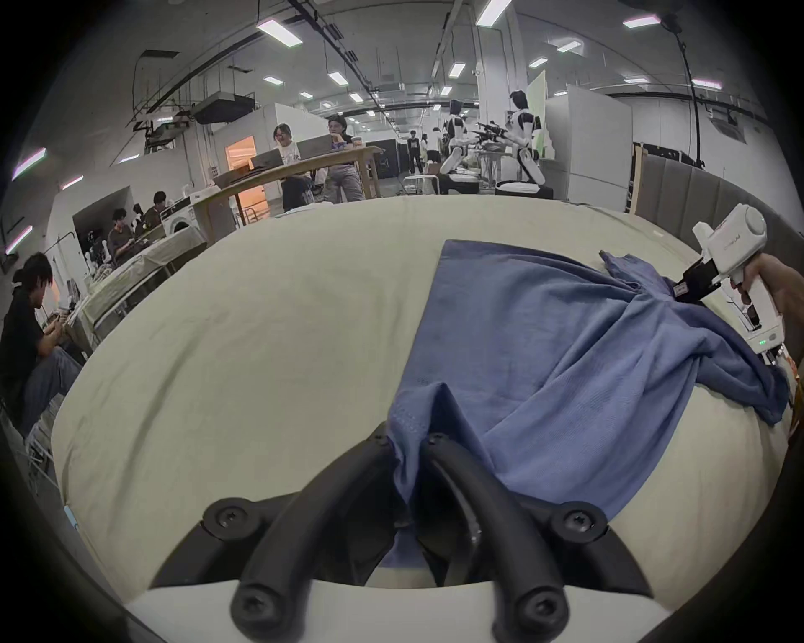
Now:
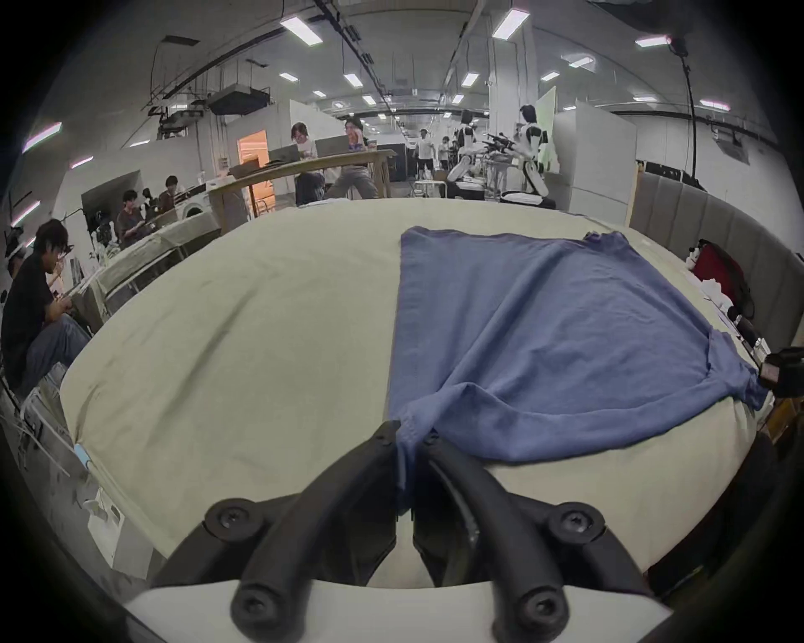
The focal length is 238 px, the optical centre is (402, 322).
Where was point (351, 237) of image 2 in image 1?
[312, 257]
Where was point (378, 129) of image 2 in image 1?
[368, 126]
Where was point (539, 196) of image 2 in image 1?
[536, 184]
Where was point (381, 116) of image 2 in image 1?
[370, 113]
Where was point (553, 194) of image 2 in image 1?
[550, 181]
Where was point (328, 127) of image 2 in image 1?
[314, 128]
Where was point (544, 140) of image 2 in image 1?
[537, 125]
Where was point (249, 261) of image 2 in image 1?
[204, 296]
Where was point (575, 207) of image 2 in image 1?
[575, 196]
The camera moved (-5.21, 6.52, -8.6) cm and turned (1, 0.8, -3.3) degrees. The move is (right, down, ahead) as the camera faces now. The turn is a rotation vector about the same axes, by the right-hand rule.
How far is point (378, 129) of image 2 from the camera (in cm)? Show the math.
Same point in image 1: (368, 126)
Lens distortion: too large to triangulate
Depth: about 631.6 cm
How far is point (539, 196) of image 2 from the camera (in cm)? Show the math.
Same point in image 1: (536, 184)
Lens distortion: too large to triangulate
Depth: about 238.9 cm
